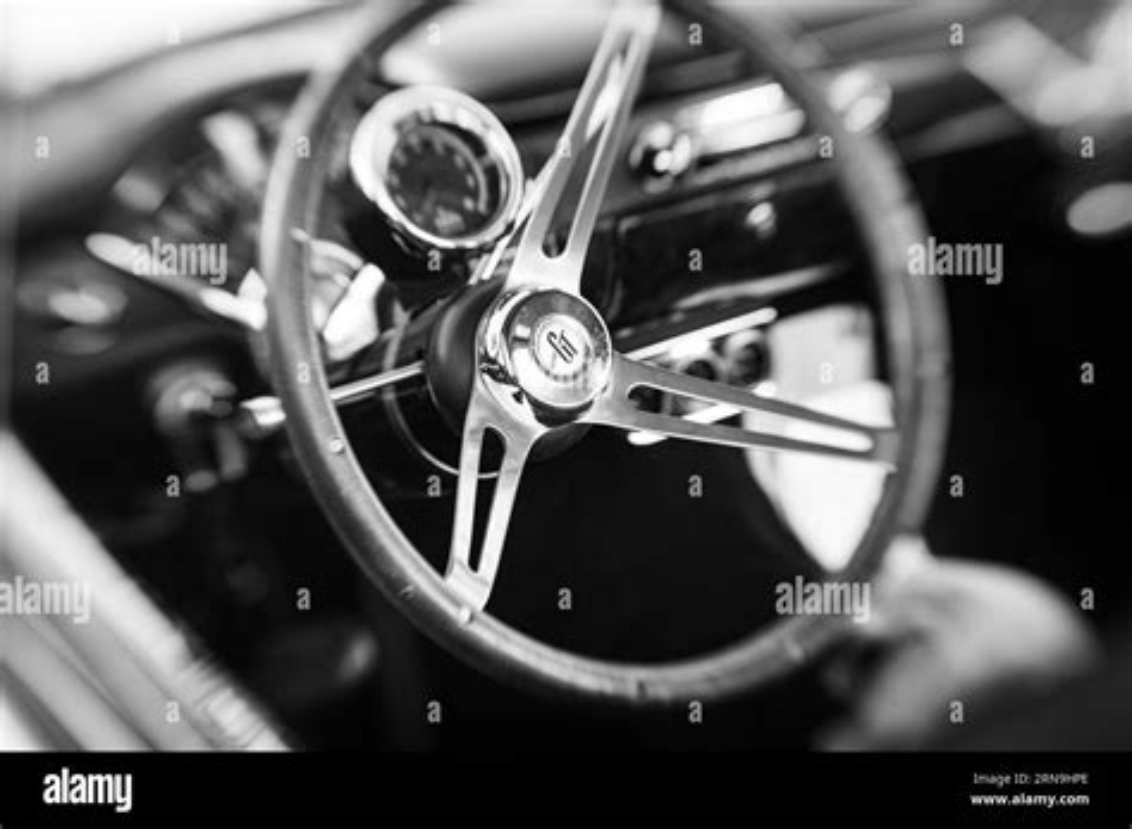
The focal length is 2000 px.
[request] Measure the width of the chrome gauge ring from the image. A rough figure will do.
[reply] Approximately 9 cm.
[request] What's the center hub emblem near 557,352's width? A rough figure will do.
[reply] Approximately 6 cm.
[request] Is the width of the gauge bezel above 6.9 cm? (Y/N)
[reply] Y.
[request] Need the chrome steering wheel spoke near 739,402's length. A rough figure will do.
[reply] Approximately 15 cm.
